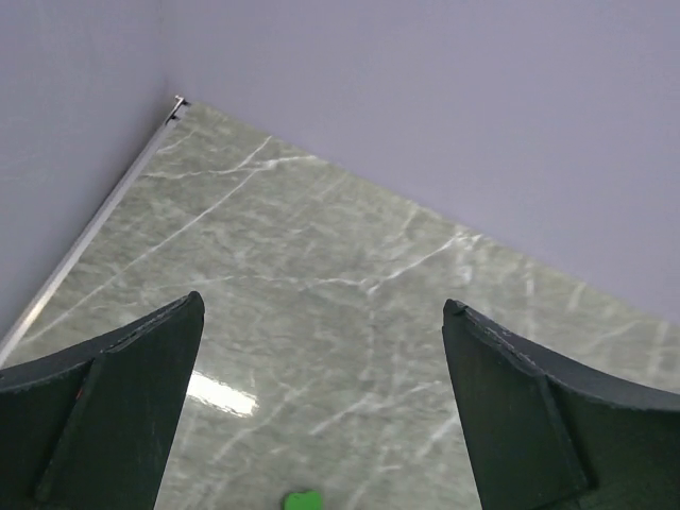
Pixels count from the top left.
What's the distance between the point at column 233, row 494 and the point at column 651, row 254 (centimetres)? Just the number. 57.5
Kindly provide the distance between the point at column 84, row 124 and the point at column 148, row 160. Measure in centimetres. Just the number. 10.3
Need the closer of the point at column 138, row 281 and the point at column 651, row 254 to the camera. point at column 138, row 281
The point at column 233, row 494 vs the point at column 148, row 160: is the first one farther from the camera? No
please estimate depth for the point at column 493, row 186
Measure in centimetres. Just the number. 52.4
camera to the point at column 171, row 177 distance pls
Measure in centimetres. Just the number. 51.4
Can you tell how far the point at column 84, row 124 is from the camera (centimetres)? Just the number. 41.6
